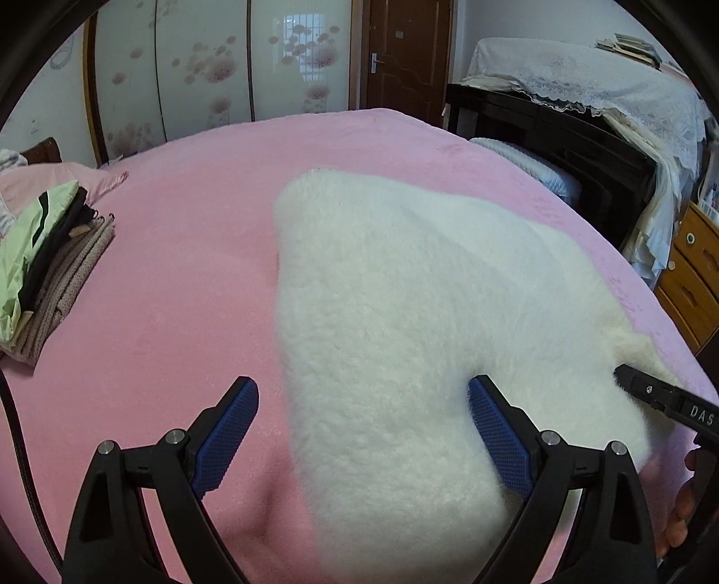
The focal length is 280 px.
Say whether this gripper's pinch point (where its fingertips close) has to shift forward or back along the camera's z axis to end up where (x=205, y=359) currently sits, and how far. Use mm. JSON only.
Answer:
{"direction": "forward", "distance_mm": 57}

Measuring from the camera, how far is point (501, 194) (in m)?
0.415

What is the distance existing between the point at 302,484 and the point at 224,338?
0.129 meters

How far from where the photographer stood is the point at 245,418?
0.100 m

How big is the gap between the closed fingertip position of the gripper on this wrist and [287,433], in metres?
0.065

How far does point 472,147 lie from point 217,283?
703 mm

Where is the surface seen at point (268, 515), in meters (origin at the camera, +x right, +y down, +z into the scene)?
(-0.050, 0.118, 0.116)

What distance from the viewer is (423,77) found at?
2.005 meters

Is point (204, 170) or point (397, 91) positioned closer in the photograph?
point (204, 170)

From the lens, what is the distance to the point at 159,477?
0.049m

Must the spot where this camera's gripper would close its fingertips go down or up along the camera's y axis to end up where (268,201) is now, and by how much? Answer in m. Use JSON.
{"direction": "up", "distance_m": 0.192}

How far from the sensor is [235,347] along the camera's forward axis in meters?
0.197

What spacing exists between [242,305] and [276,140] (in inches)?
27.69

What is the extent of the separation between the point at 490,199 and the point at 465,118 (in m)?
1.681

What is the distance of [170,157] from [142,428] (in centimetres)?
103.1

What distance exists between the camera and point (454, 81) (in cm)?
199.2

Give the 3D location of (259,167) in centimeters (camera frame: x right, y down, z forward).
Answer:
(-20.8, -29.0, 50.8)

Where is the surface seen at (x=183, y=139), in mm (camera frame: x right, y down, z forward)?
(-881, -831, 1000)

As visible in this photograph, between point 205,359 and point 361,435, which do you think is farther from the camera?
point 205,359

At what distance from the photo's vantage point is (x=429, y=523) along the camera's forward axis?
90 mm

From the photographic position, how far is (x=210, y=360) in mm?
187

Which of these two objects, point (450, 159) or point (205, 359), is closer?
point (205, 359)

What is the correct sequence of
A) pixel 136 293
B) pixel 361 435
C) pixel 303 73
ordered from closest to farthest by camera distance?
pixel 361 435, pixel 136 293, pixel 303 73

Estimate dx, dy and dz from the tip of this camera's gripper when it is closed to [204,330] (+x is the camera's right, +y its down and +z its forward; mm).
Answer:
(-129, -13, 76)

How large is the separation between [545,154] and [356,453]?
5.283 ft

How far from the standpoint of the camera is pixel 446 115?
1550 mm

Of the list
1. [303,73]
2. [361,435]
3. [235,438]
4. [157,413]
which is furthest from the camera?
[303,73]
